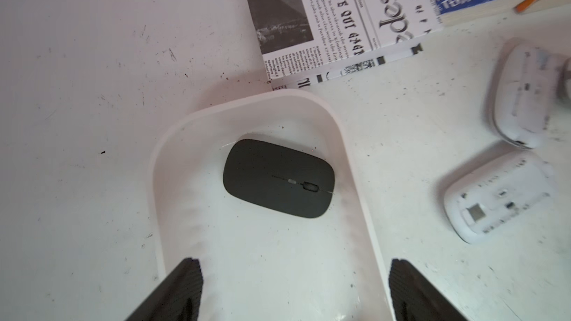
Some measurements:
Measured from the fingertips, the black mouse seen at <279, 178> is 134 mm away.
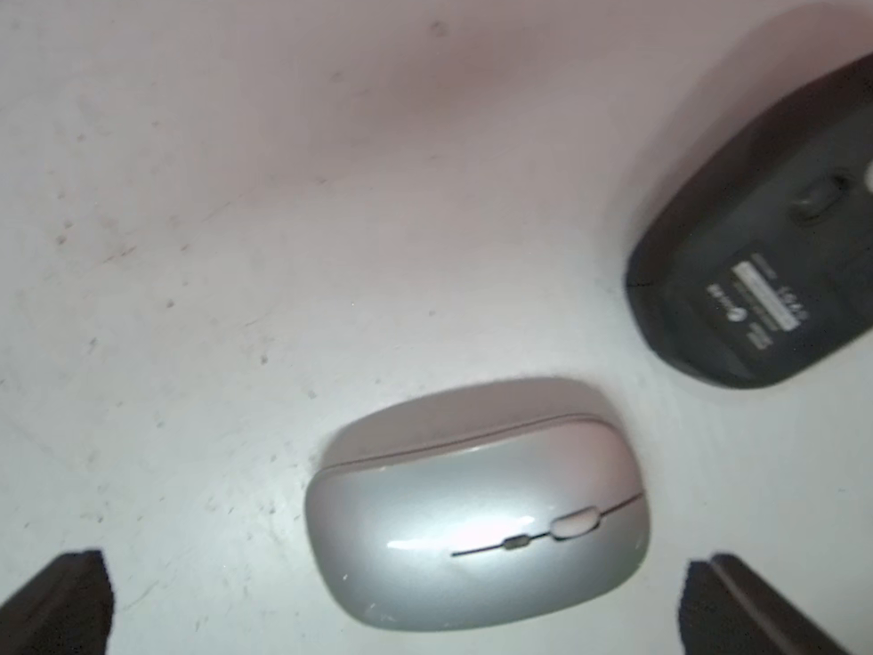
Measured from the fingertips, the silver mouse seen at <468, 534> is 99 mm away.
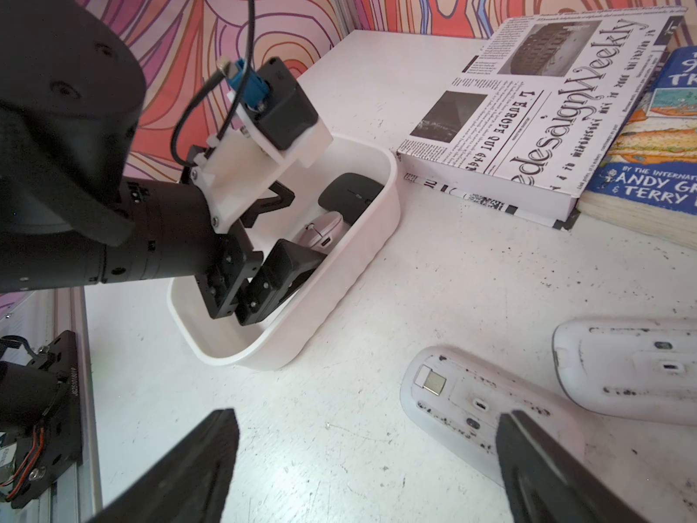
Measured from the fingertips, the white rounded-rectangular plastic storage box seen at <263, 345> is 161 mm away.
